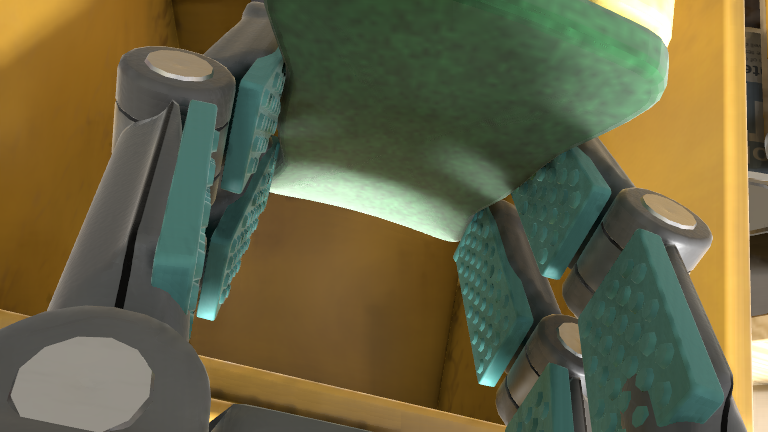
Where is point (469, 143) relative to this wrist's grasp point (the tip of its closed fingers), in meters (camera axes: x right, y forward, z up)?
(0.016, -0.015, 0.007)

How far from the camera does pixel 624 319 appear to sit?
0.080 metres

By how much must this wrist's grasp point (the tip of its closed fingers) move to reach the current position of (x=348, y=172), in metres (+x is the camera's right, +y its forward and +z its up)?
(-0.010, 0.012, 0.003)

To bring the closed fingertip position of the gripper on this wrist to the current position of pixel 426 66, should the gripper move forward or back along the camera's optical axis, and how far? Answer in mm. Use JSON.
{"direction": "back", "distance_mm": 34}

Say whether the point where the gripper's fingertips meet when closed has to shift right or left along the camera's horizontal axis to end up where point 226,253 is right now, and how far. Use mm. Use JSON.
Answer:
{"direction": "left", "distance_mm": 29}

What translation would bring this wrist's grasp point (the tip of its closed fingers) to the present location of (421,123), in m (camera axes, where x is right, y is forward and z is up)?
(0.006, -0.017, 0.010)

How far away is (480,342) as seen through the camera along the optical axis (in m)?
0.124

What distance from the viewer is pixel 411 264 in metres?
0.678

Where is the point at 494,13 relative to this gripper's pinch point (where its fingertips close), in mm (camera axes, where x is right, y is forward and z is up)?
(14, -48, 21)

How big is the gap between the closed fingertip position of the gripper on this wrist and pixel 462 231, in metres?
0.035

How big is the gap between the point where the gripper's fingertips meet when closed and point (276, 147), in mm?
30

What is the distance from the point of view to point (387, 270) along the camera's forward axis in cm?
66.8

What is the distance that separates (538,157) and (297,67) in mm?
48

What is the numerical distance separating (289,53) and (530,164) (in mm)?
50

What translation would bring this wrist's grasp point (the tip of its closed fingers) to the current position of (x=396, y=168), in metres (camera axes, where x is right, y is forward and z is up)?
(0.002, 0.005, 0.004)

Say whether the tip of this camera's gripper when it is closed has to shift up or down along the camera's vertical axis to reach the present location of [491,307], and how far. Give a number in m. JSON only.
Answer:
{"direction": "down", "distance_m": 0.027}

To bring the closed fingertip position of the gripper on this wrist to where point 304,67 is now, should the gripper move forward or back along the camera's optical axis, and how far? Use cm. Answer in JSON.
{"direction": "back", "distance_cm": 3.0}

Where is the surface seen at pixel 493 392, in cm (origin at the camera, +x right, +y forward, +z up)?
(9.5, 50.7, -15.4)

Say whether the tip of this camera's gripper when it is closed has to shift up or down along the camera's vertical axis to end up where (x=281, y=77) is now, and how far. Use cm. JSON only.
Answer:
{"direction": "up", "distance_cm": 1.7}

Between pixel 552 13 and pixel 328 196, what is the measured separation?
0.091 meters
